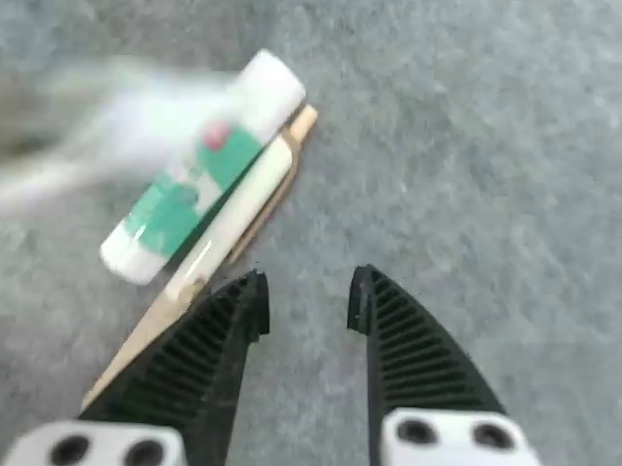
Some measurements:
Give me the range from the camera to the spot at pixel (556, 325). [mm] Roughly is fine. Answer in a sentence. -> The camera sees the spot at pixel (556, 325) at a depth of 168 mm.
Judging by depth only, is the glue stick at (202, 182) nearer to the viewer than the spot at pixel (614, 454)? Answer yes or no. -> yes
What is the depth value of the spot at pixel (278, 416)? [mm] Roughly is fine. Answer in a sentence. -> The spot at pixel (278, 416) has a depth from the camera of 171 mm.
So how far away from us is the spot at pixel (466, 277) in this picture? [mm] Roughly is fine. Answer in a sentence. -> The camera is separated from the spot at pixel (466, 277) by 164 mm.
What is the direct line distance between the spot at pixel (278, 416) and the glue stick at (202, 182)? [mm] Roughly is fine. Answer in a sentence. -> Between the spot at pixel (278, 416) and the glue stick at (202, 182), the distance is 92 mm.
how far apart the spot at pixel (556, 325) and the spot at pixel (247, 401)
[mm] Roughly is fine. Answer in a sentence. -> The 3D distance between the spot at pixel (556, 325) and the spot at pixel (247, 401) comes to 116 mm.
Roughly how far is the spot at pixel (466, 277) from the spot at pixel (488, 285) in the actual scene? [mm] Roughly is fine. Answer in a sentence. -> Between the spot at pixel (466, 277) and the spot at pixel (488, 285), the distance is 8 mm.
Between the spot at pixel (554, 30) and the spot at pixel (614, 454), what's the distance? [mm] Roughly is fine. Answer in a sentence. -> Taking depth into account, the spot at pixel (554, 30) and the spot at pixel (614, 454) are 159 mm apart.
